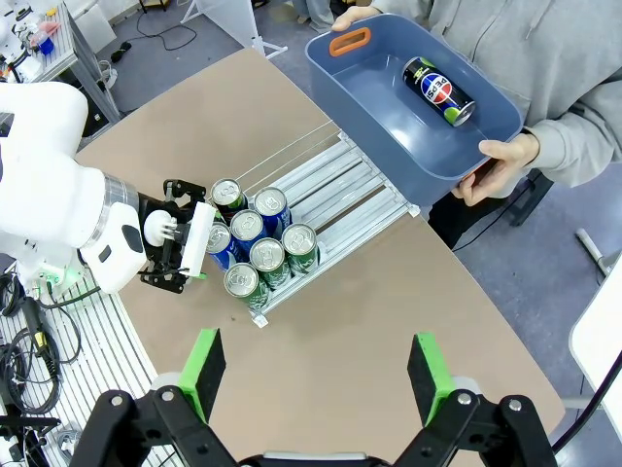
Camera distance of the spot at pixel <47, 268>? 73.3 cm.
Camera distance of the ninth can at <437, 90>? 48.1 cm.
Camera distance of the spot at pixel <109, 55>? 219.2 cm.
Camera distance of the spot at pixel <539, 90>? 42.4 cm.
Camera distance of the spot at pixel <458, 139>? 50.2 cm.
